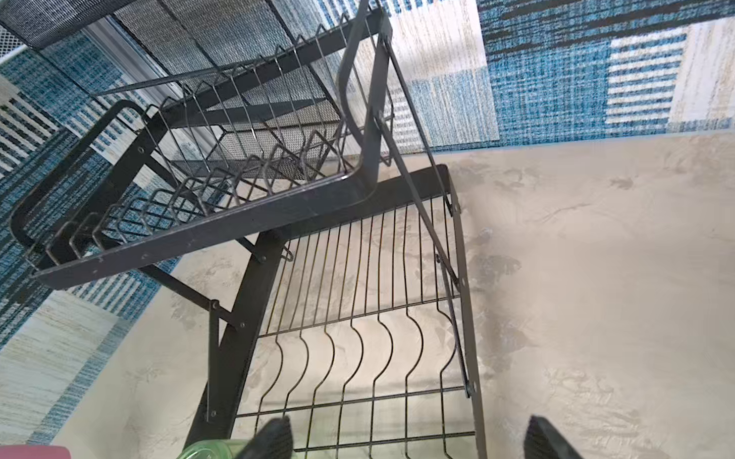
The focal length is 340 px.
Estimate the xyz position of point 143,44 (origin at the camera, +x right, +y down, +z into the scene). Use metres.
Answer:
(-0.367, -0.288, 0.633)

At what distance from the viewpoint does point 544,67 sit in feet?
1.360

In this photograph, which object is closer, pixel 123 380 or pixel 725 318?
pixel 725 318

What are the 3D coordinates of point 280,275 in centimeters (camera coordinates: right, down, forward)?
(-12.6, 6.6, 52.3)

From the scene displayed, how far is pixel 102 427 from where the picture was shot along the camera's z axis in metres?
0.527

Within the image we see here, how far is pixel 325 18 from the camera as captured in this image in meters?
0.498

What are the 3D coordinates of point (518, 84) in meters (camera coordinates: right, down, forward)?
(0.203, -0.181, 0.442)

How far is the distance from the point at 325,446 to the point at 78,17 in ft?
1.684

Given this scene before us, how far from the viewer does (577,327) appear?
301 millimetres

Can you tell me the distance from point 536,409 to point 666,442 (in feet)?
0.307

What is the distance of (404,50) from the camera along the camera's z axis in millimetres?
481

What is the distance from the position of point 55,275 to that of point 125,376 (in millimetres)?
398

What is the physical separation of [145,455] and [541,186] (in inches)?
23.65

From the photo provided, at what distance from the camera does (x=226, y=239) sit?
21.4 cm

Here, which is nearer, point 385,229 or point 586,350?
point 586,350

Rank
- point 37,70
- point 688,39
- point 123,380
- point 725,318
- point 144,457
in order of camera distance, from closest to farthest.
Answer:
point 725,318, point 688,39, point 144,457, point 123,380, point 37,70

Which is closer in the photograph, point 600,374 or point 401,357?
point 600,374

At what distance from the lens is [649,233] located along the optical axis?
0.318 meters

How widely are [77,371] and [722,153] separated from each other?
1004 millimetres

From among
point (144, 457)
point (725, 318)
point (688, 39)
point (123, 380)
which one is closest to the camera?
point (725, 318)

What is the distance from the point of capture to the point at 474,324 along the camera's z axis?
35.2 cm

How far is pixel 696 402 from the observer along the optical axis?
9.04 inches

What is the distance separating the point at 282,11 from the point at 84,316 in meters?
0.600
